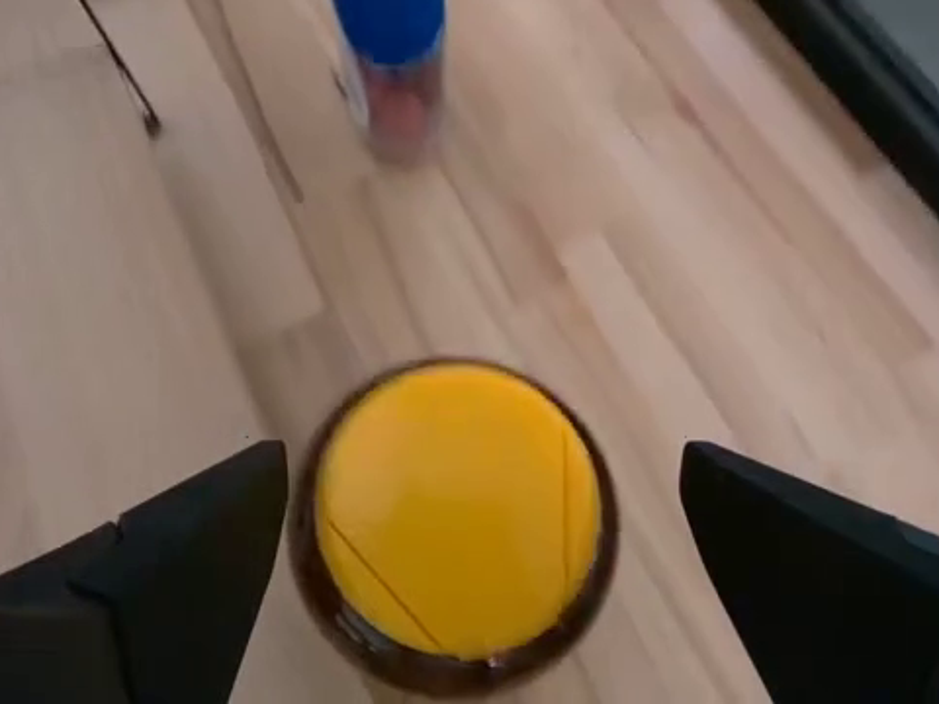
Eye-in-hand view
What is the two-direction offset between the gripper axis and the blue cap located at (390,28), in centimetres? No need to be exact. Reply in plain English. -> Aligning the claw with the blue cap located at (390,28) in gripper coordinates takes 2 centimetres to the left and 8 centimetres up.
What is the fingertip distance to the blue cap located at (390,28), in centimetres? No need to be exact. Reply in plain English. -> Distance from the claw tips to the blue cap located at (390,28) is estimated at 17 centimetres.
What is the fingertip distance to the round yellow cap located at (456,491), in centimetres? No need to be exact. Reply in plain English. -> Distance from the claw tips to the round yellow cap located at (456,491) is estimated at 1 centimetre.
